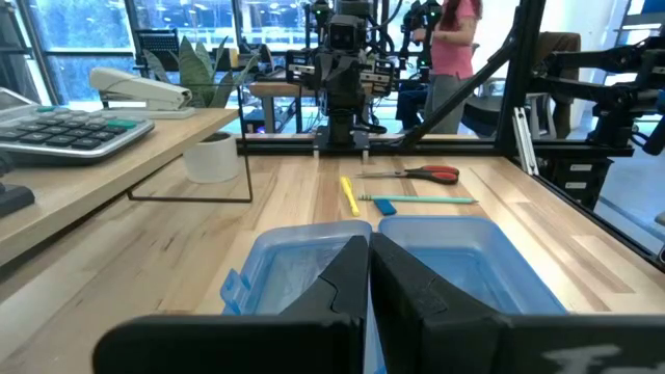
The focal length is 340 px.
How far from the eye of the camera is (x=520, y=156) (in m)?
0.677

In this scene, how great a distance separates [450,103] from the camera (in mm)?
713

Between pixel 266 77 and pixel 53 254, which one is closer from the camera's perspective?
pixel 53 254

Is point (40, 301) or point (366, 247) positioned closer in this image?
point (366, 247)

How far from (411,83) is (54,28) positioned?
12.765 ft

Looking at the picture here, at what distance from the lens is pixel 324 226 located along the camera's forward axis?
0.418 meters

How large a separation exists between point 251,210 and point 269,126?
5.404ft

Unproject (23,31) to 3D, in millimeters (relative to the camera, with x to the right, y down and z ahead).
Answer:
(-3262, -1654, 3488)

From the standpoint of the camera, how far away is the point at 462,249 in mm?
406

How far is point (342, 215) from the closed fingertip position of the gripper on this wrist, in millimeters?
387

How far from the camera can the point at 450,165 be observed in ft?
2.264

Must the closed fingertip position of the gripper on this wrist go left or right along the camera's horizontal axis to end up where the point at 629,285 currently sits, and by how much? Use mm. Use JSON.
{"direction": "right", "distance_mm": 299}

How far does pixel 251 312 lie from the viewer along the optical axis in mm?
322

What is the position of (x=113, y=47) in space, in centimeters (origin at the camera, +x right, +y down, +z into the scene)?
(-248.7, -160.1, 372.8)

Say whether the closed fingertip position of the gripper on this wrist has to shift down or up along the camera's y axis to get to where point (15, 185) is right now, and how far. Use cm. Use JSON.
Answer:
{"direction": "up", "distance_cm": 2.2}

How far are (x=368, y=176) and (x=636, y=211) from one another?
8.432 feet

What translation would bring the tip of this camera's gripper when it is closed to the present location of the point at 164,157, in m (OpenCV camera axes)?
(-0.167, -0.049, 0.198)

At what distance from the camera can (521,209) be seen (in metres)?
0.512

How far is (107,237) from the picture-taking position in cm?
44.1

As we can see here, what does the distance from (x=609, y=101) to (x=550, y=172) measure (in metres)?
0.188

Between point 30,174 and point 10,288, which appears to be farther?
point 10,288

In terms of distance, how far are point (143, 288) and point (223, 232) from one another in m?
0.122

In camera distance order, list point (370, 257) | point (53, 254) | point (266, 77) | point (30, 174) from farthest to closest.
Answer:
point (266, 77)
point (53, 254)
point (30, 174)
point (370, 257)

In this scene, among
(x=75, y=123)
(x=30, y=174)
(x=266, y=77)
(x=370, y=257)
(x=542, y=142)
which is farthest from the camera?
(x=266, y=77)

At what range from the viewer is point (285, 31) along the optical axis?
12.222 ft

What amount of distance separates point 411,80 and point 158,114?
240.2 centimetres

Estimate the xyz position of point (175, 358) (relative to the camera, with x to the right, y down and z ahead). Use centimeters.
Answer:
(-1.8, 1.9, 3.7)
